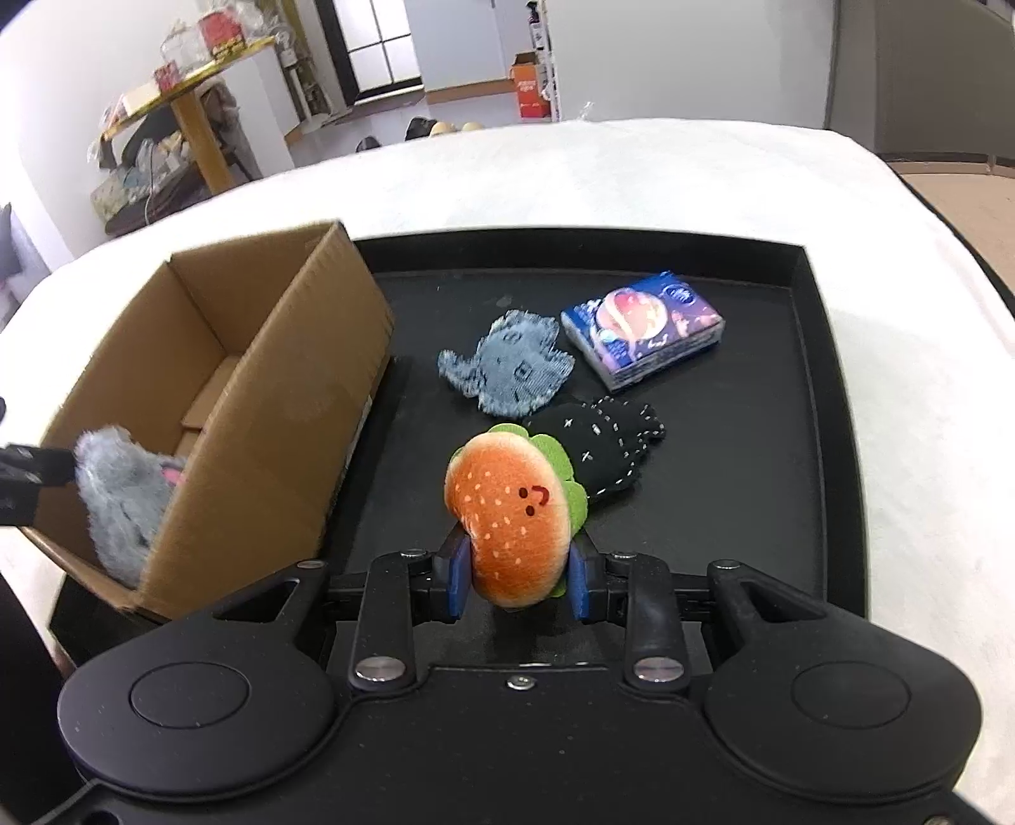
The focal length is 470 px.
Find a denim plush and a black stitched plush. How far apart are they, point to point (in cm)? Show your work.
Denim plush: at (508, 369), depth ~ 23.3 cm
Black stitched plush: at (603, 454), depth ~ 20.2 cm
Offset in the image plane ~ 5.8 cm
Depth offset = 23.3 - 20.2 = 3.1 cm
Distance = sqrt(offset in the image plane**2 + depth offset**2) = sqrt(5.8**2 + 3.1**2) = 6.6 cm
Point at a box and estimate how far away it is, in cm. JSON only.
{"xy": [280, 356], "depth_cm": 16.9}
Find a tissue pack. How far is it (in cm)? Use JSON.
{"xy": [641, 337], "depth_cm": 22.7}
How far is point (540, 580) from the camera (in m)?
0.117
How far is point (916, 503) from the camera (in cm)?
16.6
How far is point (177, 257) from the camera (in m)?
0.233
